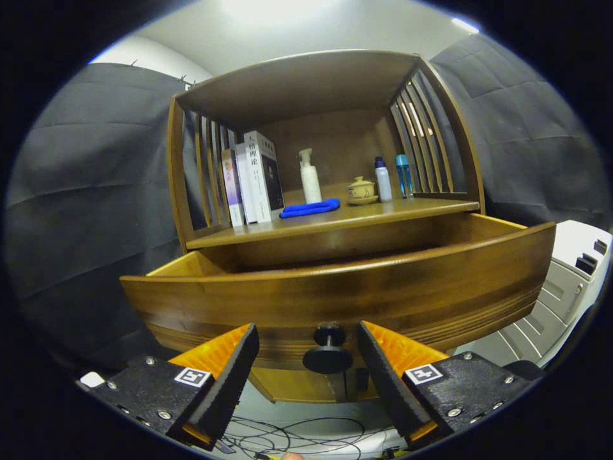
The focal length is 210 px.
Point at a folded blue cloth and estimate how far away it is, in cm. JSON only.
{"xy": [309, 207], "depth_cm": 50.2}
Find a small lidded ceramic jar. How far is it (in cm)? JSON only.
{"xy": [363, 190], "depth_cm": 50.3}
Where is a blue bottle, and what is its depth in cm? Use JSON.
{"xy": [403, 176], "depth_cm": 51.3}
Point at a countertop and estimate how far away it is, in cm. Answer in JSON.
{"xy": [401, 210], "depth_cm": 30.4}
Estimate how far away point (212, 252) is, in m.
0.388
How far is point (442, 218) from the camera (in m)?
0.363
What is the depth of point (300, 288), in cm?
15.5
